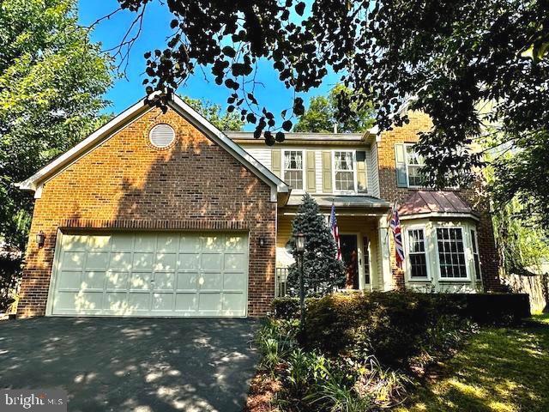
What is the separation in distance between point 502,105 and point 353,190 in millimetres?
7096

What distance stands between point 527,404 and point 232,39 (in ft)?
19.2

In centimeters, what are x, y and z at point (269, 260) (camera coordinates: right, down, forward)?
(-13, 151, 984)

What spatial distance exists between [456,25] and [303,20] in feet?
11.5

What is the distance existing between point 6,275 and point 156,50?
14652mm

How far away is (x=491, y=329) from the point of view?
888cm

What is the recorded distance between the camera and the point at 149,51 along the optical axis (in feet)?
12.6

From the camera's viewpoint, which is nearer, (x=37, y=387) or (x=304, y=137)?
(x=37, y=387)

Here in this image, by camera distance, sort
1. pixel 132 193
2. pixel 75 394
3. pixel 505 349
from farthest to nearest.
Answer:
pixel 132 193 > pixel 505 349 > pixel 75 394

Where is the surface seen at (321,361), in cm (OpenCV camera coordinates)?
(68, 227, 516)

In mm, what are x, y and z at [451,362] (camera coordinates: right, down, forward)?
(3078, 2720, 6156)

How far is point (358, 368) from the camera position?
5285 mm

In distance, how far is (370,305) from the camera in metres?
5.72

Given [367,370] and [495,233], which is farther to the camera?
[495,233]

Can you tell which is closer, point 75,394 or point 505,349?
point 75,394

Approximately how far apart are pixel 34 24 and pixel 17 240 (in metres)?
9.06

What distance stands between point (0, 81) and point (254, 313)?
12482mm

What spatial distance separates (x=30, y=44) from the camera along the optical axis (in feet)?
48.5

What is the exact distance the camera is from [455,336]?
24.5ft

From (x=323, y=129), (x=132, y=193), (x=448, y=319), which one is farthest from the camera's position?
(x=323, y=129)

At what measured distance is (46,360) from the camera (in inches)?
230

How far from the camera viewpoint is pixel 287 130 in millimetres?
3631

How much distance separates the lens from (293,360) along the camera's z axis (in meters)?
5.51
